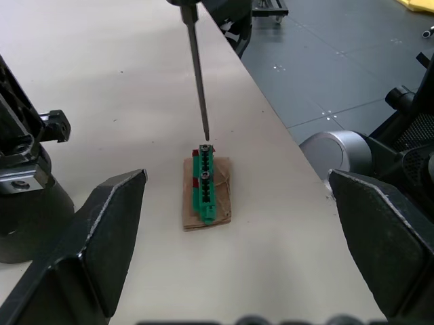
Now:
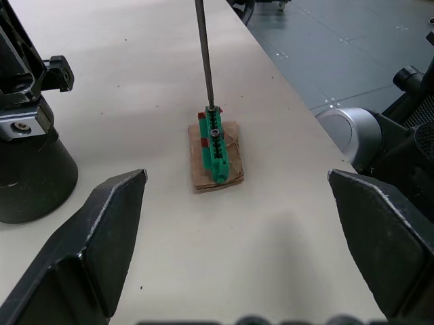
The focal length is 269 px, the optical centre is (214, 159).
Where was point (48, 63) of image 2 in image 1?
[47, 118]
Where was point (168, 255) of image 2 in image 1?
[158, 296]
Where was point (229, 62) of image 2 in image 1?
[221, 95]
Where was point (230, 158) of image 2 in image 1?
[220, 198]
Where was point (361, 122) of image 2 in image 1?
[351, 146]
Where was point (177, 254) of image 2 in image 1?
[167, 296]
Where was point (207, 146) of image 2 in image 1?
[197, 187]
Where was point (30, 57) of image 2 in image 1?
[30, 118]
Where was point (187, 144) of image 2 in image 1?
[179, 181]
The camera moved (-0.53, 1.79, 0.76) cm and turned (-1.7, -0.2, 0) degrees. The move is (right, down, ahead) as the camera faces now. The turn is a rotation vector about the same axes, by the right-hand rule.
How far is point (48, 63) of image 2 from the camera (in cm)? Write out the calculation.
Match in image 1: (47, 118)
Lens distortion: small
With the camera's turn undone = (47, 118) rotated by (1.7, 0.2, 0) degrees = (47, 110)
Shift in y = 110 − 63 = 47 px
Pixels from centre = 110 − 159 = -49 px
Depth = (focal length × move down − pixels from centre × move ahead) / shift = (269 × 1.79 − (-49) × 0.76) / 47 = (481.51 − (-37.24)) / 47 = 518.75 / 47 = 11.0 cm
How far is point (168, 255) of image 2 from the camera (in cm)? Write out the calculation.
Match in image 1: (158, 296)
Lens distortion: small
With the camera's turn undone = (158, 296) rotated by (1.7, 0.2, 0) degrees = (160, 286)
Shift in y = 286 − 255 = 31 px
Pixels from centre = 286 − 159 = 127 px
Depth = (focal length × move down − pixels from centre × move ahead) / shift = (269 × 1.79 − 127 × 0.76) / 31 = (481.51 − 96.52) / 31 = 384.99 / 31 = 12.4 cm
